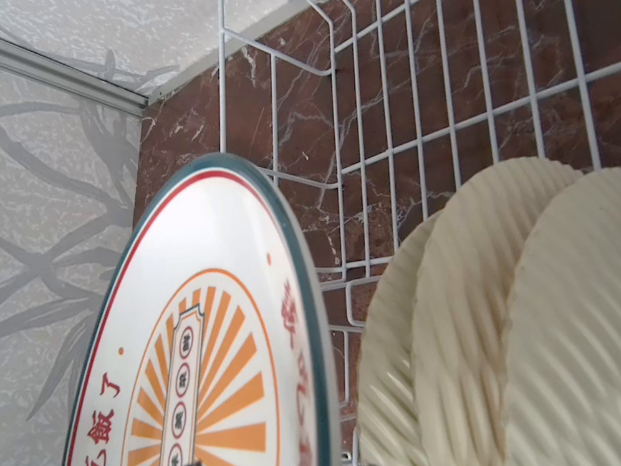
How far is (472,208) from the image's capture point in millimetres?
174

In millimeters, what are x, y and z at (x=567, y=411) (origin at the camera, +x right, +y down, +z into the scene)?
(76, 50, 132)

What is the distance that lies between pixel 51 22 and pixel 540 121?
2.002ft

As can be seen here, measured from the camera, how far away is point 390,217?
35.9 cm

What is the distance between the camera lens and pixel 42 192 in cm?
65.1

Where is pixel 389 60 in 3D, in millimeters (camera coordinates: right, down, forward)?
(68, -141, 381)

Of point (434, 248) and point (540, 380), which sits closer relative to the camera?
point (540, 380)

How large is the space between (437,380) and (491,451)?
0.086 feet

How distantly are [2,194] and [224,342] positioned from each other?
25.18 inches

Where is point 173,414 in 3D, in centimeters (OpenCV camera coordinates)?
(-5.9, 7.3, 17.4)

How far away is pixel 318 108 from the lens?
43.2 centimetres

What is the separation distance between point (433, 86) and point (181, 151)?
15.45 inches

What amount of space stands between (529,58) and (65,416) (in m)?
0.768

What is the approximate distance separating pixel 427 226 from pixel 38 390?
0.701m

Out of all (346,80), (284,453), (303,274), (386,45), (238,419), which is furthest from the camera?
(346,80)

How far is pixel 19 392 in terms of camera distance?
24.12 inches

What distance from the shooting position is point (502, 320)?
0.497ft

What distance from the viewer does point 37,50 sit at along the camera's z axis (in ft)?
2.043

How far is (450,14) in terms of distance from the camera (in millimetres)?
348

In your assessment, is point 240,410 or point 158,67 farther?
point 158,67

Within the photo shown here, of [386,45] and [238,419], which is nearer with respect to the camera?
[238,419]

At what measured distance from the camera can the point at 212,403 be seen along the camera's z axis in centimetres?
15.5

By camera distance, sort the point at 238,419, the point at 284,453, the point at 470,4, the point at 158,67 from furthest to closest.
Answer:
1. the point at 158,67
2. the point at 470,4
3. the point at 238,419
4. the point at 284,453
